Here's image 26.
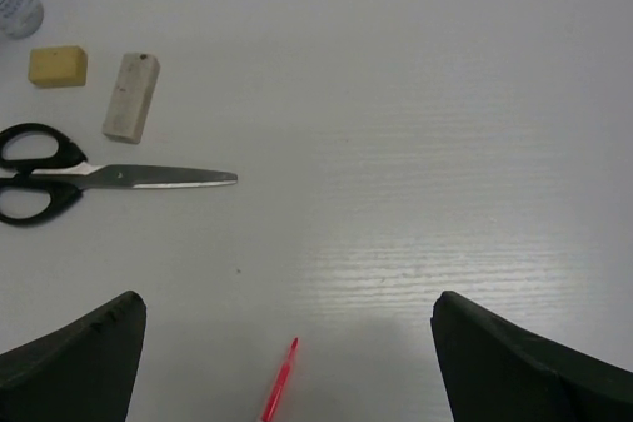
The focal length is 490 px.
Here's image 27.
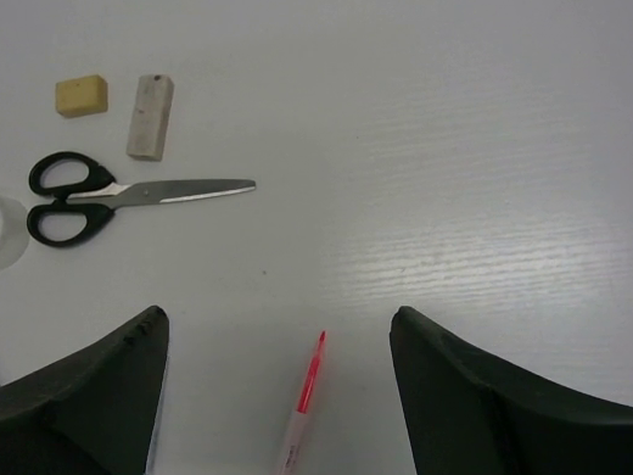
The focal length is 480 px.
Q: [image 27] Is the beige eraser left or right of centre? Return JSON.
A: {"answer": "left"}
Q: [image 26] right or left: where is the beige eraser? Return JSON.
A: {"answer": "left"}
